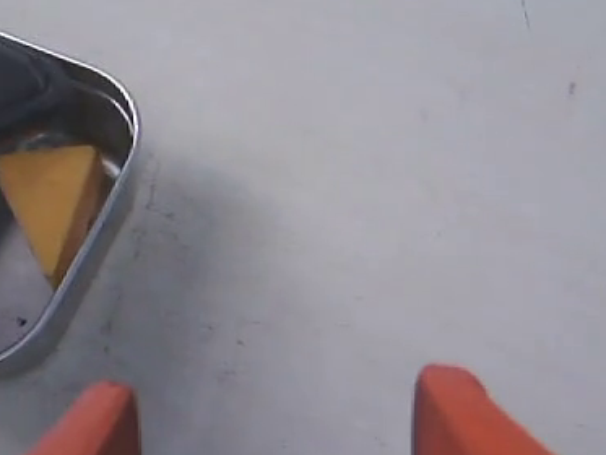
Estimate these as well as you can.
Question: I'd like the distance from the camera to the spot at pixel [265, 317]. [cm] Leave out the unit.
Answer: 38.0

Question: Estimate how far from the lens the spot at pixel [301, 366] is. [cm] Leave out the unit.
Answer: 37.3

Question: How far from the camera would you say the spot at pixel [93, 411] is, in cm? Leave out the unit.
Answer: 10.3

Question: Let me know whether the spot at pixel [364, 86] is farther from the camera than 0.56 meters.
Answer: No.

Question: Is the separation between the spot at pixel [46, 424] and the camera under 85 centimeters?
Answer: Yes.

